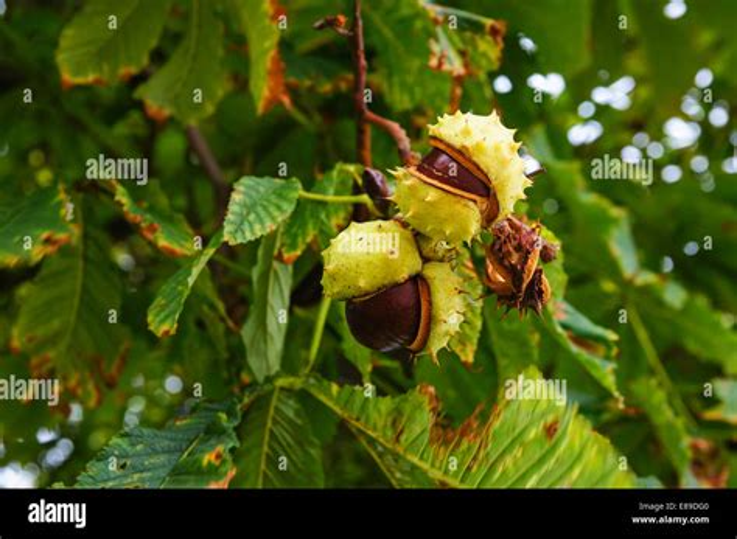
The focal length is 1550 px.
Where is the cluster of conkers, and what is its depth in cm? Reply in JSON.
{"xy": [431, 239], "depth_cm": 61.7}
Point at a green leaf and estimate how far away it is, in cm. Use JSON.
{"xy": [476, 449], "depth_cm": 67.0}
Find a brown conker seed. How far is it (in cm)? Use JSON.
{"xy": [392, 317], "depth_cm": 61.4}
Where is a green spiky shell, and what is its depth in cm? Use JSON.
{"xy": [487, 153], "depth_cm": 60.2}
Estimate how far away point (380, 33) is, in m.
0.81
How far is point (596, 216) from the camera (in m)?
0.95
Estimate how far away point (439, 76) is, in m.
0.79
